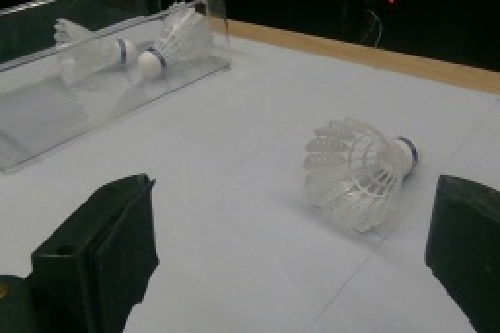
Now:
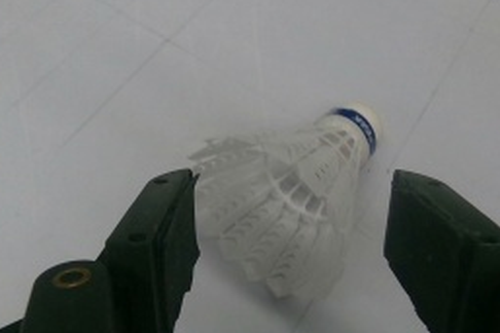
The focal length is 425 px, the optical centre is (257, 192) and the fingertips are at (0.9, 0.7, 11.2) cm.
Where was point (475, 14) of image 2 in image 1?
[484, 112]
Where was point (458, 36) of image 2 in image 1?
[473, 122]
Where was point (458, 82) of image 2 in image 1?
[476, 142]
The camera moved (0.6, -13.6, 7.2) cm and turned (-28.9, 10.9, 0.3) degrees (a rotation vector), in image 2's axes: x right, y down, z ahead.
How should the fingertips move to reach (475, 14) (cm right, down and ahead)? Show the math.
Same point in image 1: (484, 112)
Lens distortion: small
Without the rotation = (484, 112) rotated by (28.9, -10.9, -0.3) degrees = (429, -139)
Parallax in y = -139 − 14 = -153 px
Pixels from centre = -139 − 192 = -331 px
Depth = (focal length × move down − pixels from centre × move ahead) / parallax = (425 × (-13.6) − (-331) × 7.2) / (-153) = (-5780 − (-2383.2)) / (-153) = -3396.8 / (-153) = 22.2 cm
Right of the camera ≈ 11.5 cm
Down from the camera ≈ -9.4 cm
From the fingertips = (right, down, depth) − fingertips = (11.5, -9.4, 22.2) − (0.9, 0.7, 11.2) = (10.6, -10.1, 11.0) cm
Between the fingers? no
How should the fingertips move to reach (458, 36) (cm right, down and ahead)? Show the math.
Same point in image 1: (473, 122)
Lens distortion: small
Without the rotation = (473, 122) rotated by (28.9, -10.9, -0.3) degrees = (415, -126)
Parallax in y = -126 − 36 = -162 px
Pixels from centre = -126 − 192 = -318 px
Depth = (focal length × move down − pixels from centre × move ahead) / parallax = (425 × (-13.6) − (-318) × 7.2) / (-162) = (-5780 − (-2289.6)) / (-162) = -3490.4 / (-162) = 21.5 cm
Right of the camera = (x − centre x) × depth / focal length = (458 − 257) × 21.5 / 425 = 10.2 cm
Down from the camera = (y − centre y) × depth / focal length = (36 − 192) × 21.5 / 425 = -7.9 cm
From the fingertips = (right, down, depth) − fingertips = (10.2, -7.9, 21.5) − (0.9, 0.7, 11.2) = (9.3, -8.6, 10.3) cm
Between the fingers? no
